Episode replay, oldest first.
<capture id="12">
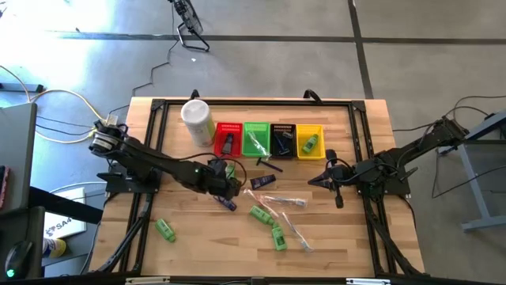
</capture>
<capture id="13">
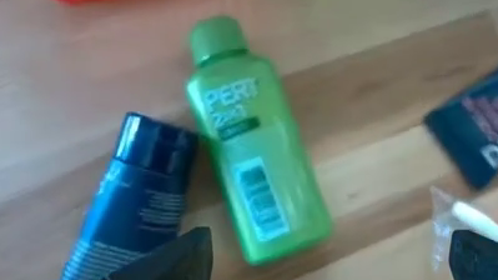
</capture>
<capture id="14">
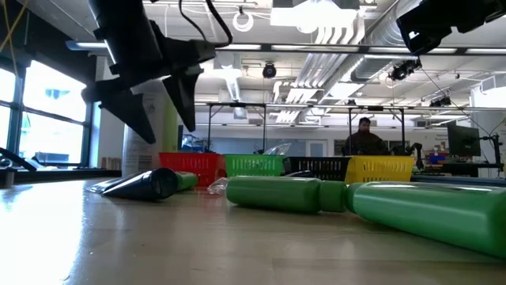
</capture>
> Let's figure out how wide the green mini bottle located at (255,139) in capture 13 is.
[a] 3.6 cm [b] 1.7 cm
a
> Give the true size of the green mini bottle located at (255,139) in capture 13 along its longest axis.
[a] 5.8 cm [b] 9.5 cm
b
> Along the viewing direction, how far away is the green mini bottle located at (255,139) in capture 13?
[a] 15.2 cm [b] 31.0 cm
a
